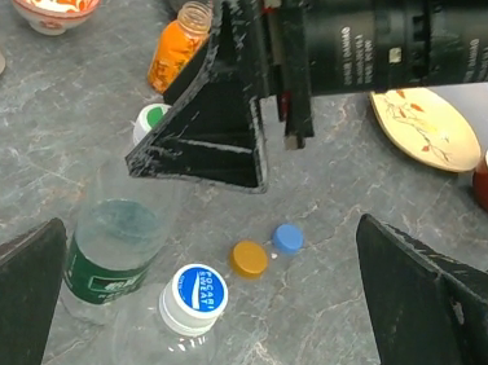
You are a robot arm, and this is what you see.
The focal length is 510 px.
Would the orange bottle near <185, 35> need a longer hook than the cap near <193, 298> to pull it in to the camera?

yes

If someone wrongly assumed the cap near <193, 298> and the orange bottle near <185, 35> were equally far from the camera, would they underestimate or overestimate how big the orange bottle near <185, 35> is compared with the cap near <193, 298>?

underestimate

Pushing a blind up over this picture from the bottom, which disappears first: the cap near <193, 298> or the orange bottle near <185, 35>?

the cap

